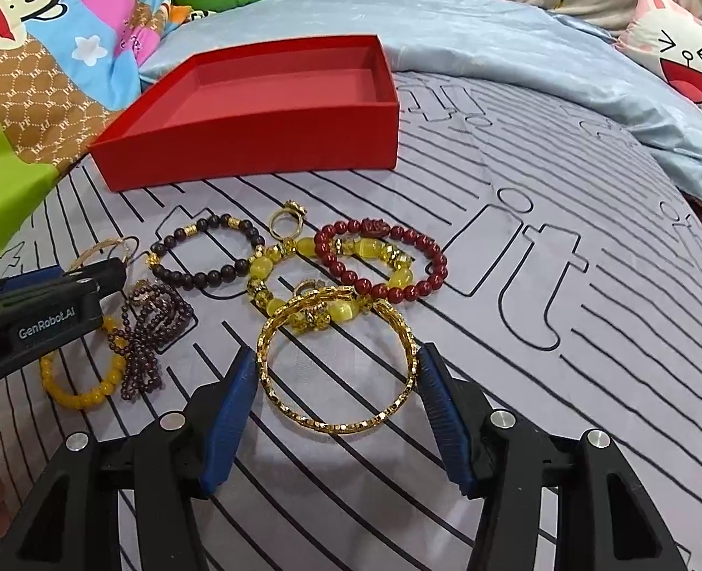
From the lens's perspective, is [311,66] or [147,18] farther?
[147,18]

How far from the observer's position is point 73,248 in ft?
0.645

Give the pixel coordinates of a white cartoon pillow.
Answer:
(681, 61)

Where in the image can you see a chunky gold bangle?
(342, 426)

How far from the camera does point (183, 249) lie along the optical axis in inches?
7.54

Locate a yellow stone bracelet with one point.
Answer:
(275, 306)

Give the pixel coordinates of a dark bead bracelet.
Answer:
[203,278]

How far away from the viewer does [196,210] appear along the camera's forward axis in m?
0.212

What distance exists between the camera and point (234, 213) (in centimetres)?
20.7

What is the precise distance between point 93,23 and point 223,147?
454 mm

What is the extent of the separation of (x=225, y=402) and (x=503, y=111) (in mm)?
352

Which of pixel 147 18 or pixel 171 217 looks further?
pixel 147 18

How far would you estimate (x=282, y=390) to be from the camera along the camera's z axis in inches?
5.54

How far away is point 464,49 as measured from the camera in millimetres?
343

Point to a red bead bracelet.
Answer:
(420, 284)

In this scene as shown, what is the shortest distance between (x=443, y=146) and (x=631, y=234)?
16.3 centimetres

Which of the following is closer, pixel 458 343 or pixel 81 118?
pixel 458 343

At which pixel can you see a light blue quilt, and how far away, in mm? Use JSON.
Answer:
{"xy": [531, 55], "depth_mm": 367}

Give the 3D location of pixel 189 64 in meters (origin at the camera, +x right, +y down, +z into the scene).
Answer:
(-0.201, -0.275, 0.333)

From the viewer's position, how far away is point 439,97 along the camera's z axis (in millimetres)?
313

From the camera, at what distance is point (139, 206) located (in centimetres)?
22.0

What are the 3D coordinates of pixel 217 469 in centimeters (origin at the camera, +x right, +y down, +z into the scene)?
(-3.1, 4.4, 7.0)

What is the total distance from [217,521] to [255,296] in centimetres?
10.6
